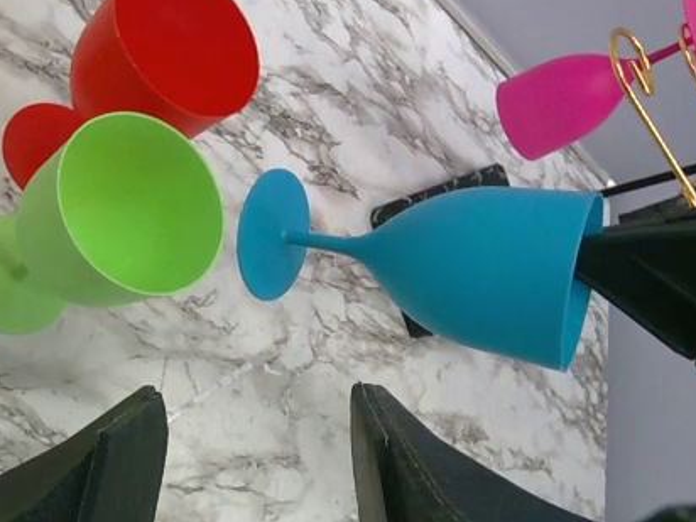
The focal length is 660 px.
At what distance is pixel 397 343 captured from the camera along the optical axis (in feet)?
2.157

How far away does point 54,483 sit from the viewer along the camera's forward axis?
0.083 m

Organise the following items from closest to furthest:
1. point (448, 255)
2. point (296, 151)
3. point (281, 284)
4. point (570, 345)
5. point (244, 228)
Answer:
point (448, 255)
point (570, 345)
point (244, 228)
point (281, 284)
point (296, 151)

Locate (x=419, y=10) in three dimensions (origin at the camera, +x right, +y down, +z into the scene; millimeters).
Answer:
(83, -294, 819)

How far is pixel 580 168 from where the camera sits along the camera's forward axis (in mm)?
1080

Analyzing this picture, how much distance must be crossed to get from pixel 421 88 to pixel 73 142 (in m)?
0.566

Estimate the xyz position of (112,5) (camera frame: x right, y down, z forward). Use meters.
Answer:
(-0.106, -0.114, 0.298)

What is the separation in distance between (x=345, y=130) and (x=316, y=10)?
122 mm

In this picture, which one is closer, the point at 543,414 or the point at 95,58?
the point at 95,58

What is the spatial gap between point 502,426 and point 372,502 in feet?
2.257

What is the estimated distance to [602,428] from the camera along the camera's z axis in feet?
3.132

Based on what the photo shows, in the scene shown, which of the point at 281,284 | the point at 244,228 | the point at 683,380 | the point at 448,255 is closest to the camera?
the point at 448,255

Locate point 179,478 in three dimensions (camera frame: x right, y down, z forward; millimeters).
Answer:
(-119, 154, 450)

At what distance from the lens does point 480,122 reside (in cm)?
86.9

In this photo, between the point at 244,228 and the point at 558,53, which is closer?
the point at 244,228

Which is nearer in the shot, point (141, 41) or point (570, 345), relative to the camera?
point (570, 345)

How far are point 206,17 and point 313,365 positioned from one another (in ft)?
1.007

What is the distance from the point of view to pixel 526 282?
0.918 feet

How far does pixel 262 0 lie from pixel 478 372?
44.6 cm

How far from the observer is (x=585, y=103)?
2.000 feet

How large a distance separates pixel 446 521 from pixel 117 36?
283 mm

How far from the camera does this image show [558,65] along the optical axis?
0.629 meters

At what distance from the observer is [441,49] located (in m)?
0.838
